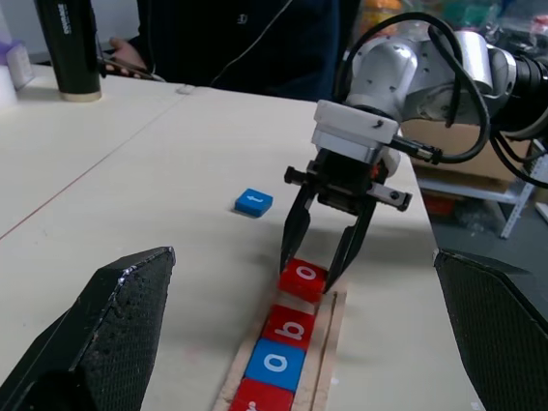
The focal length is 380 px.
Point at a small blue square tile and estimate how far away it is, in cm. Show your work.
Position in the image: (274, 365)
Opposite edges: (252, 356), (300, 371)
Size in the image = √((300 - 252)² + (371 - 356)²) = 50 px
Actual size ≈ 3.2 cm
Distance = focal length · actual size / size in the image = 380 · 3.2 / 50 = 24.3 cm
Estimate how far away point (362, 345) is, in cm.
26.8
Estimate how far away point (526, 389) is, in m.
0.066
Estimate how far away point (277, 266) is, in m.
0.330
